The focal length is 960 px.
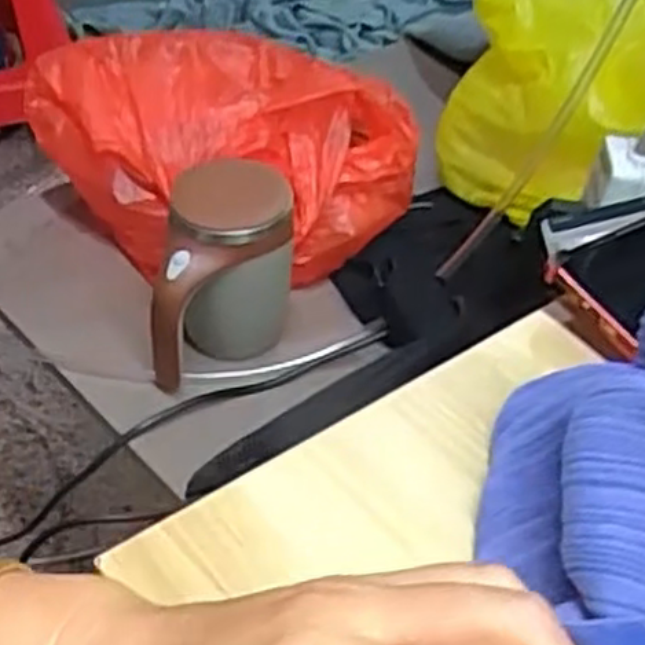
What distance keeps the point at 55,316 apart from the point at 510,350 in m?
0.417

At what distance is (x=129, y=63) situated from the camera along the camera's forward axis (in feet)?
2.675

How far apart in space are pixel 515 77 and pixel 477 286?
0.175m

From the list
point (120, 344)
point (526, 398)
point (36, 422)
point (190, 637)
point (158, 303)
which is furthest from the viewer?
point (36, 422)

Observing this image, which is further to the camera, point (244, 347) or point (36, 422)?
point (36, 422)

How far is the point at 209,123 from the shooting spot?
811 mm

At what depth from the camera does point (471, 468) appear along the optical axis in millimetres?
469

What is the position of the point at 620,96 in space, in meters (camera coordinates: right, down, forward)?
(0.213, -0.162, 0.742)

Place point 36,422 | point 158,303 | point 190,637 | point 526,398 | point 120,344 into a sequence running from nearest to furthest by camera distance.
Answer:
point 190,637, point 526,398, point 158,303, point 120,344, point 36,422

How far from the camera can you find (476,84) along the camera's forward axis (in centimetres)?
83.9

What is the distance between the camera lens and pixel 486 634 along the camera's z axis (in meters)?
0.220

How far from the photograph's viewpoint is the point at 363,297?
29.46 inches

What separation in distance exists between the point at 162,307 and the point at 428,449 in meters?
0.274

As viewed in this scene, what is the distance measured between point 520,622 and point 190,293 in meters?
0.482

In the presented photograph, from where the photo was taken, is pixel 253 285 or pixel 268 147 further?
pixel 268 147

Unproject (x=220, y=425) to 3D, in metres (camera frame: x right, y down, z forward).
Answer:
(-0.078, 0.078, 0.721)

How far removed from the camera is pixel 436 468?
466 mm

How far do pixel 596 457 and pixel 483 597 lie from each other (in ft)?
0.558

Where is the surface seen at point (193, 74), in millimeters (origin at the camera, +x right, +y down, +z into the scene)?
(-113, -213, 835)

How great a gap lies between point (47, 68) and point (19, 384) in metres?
0.709

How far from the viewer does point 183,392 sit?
28.03 inches

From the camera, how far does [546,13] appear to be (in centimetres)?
78.8

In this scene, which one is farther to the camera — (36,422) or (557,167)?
(36,422)
